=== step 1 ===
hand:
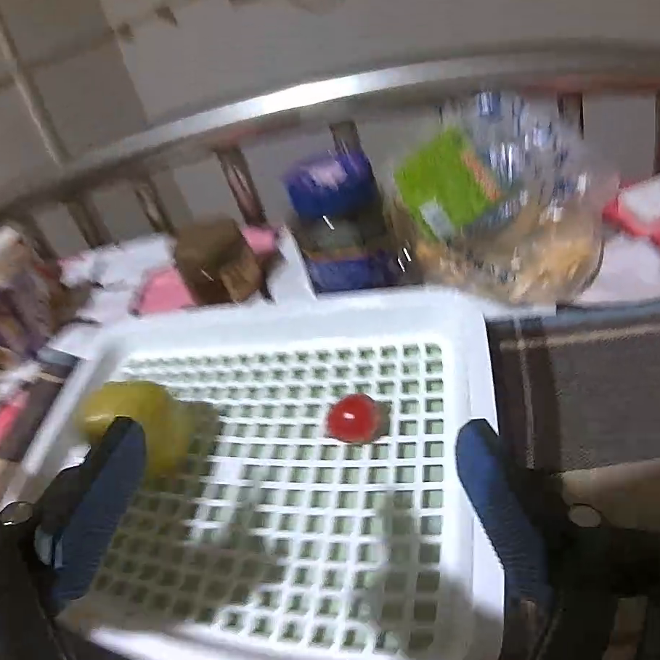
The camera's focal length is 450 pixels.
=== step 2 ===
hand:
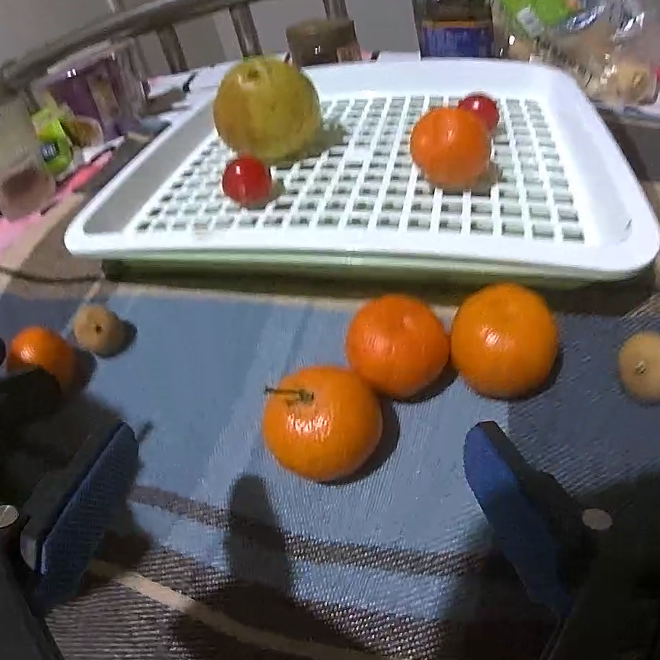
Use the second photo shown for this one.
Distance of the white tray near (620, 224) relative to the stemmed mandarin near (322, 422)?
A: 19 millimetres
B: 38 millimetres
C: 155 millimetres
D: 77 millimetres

C

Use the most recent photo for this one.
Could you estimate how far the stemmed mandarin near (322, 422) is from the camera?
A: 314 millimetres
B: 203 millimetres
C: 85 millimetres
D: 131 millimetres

D

